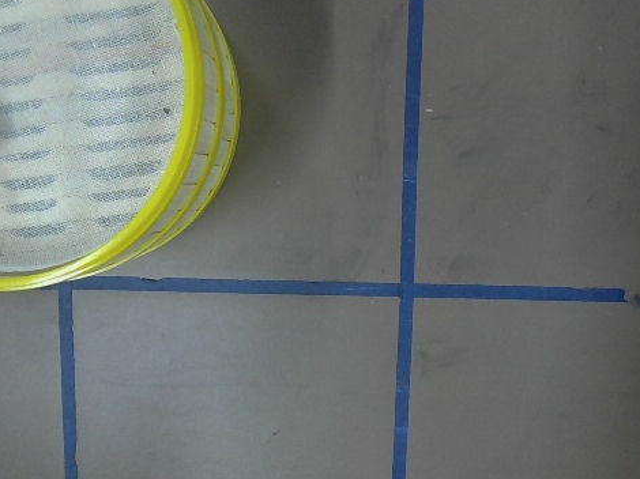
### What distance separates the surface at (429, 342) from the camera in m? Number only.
0.442

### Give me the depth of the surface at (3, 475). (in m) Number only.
0.475

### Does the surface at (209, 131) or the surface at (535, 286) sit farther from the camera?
surface at (535, 286)

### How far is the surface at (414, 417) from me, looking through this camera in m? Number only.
0.448

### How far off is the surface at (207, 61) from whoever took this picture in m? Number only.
0.343

